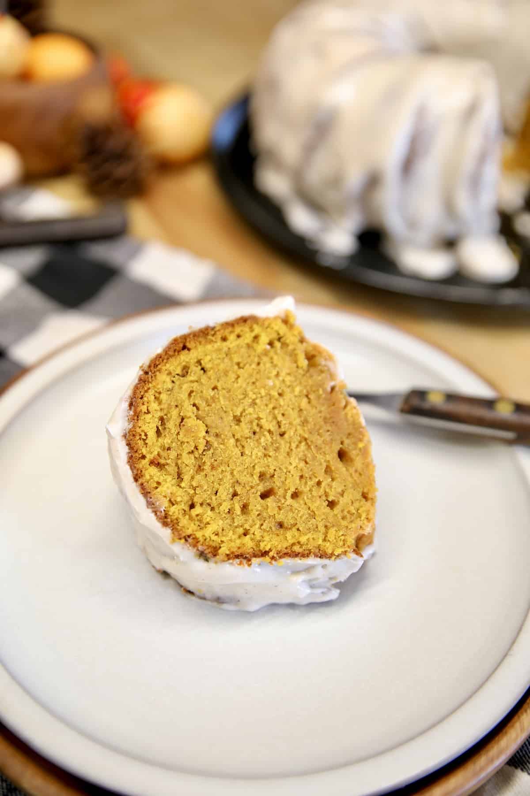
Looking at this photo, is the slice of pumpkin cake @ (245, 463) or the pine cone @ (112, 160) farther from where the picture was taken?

I think the pine cone.

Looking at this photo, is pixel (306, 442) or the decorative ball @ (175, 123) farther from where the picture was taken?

I think the decorative ball @ (175, 123).

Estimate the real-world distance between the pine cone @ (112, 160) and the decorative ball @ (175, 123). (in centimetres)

approx 4.9 centimetres

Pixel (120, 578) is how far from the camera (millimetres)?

Maybe 370 millimetres.

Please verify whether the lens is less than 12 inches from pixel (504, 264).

no

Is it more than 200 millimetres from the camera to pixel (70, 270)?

yes

